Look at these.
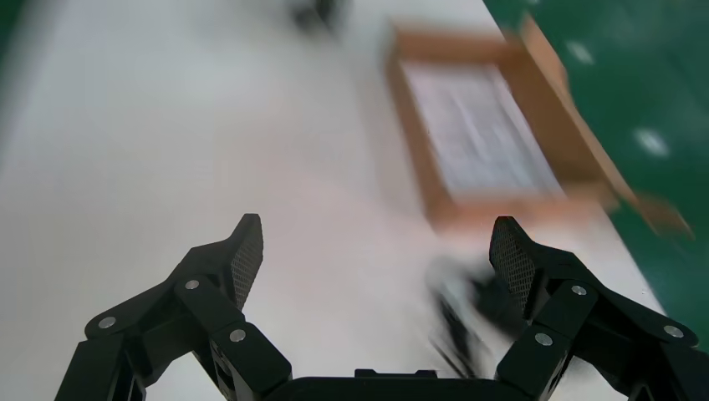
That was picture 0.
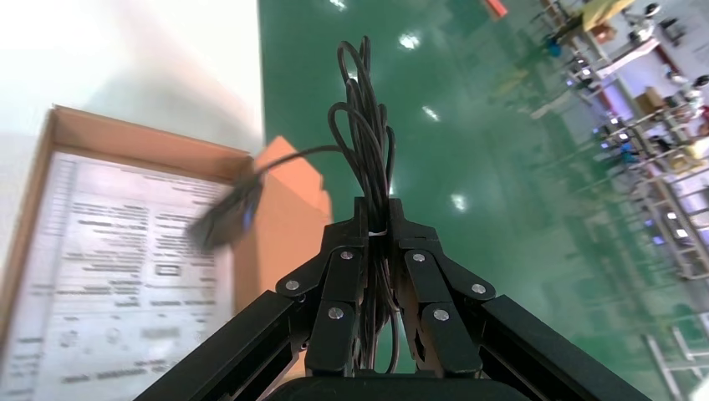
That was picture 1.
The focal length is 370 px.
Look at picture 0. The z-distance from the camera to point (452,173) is 15.0 in.
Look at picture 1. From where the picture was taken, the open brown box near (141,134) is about 12.2 in away.
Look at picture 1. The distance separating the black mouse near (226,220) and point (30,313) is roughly 6.0 in.
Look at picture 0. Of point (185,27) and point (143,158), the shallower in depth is point (143,158).
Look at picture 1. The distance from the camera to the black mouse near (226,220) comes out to 13.7 in.
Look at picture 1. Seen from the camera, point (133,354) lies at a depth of 10.7 in.
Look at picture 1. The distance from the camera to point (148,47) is 15.9 in.
